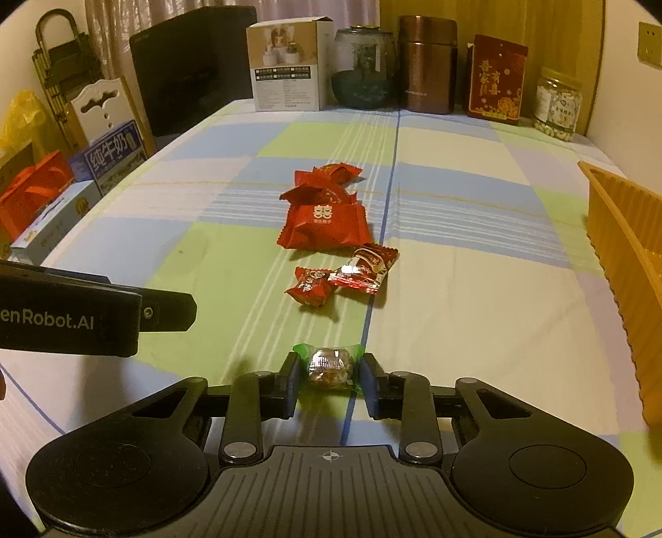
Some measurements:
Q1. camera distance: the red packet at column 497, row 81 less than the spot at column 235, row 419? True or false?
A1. False.

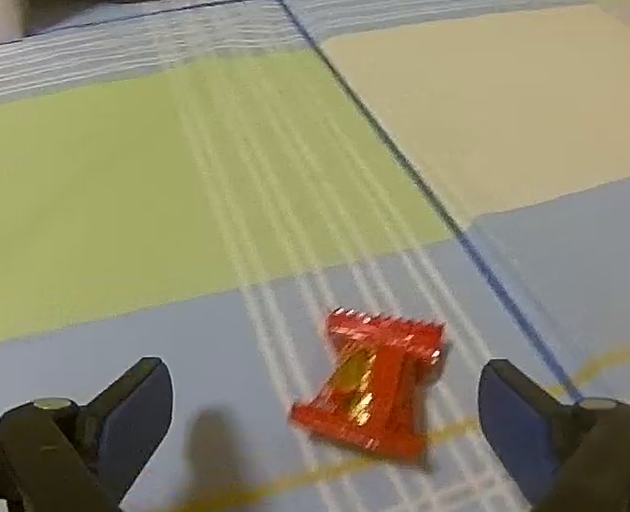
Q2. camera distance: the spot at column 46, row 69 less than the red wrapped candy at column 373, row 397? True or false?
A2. False.

